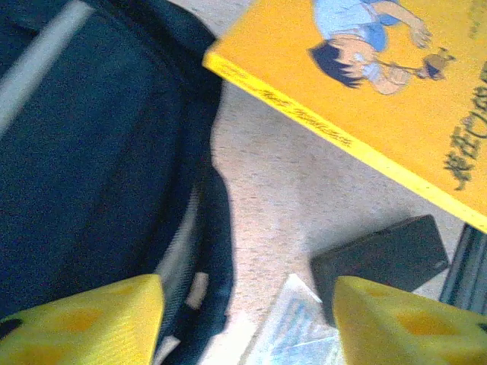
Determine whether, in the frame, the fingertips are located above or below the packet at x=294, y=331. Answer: In the frame, the fingertips are above the packet at x=294, y=331.
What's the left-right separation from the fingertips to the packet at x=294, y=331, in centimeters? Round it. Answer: 4 centimeters to the right or so.
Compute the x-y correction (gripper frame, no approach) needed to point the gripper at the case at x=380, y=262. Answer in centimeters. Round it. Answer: It's 13 centimeters to the right and 14 centimeters down in the gripper's frame.
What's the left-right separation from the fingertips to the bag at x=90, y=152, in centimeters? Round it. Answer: 8 centimeters to the left or so.
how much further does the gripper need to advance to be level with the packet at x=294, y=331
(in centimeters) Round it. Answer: Estimated 11 centimeters.
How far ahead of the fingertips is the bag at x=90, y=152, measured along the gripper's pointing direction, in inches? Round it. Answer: 3 inches along the approach axis.
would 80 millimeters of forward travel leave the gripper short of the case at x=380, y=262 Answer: yep
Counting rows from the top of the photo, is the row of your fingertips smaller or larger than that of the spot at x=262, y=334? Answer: The row number is smaller for the fingertips.
